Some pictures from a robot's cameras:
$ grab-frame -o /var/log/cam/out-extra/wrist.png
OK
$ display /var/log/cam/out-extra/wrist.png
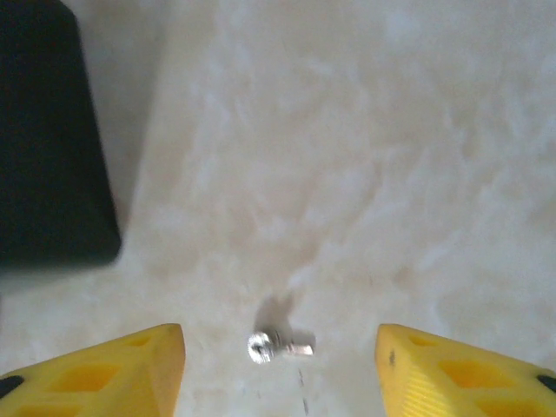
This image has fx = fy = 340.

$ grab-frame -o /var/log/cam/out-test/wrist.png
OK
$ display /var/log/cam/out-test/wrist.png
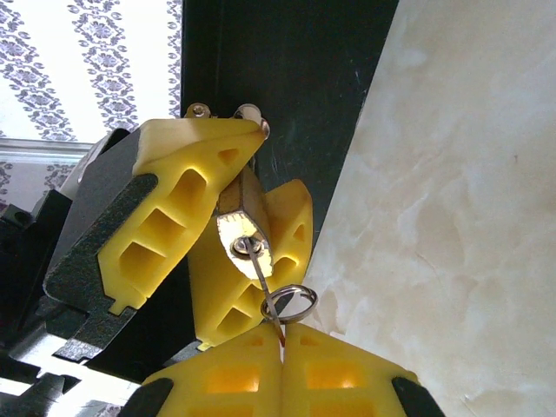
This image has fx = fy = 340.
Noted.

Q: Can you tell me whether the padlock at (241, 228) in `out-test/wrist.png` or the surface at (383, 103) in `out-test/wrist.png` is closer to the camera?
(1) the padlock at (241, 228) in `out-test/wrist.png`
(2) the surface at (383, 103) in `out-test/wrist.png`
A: 1
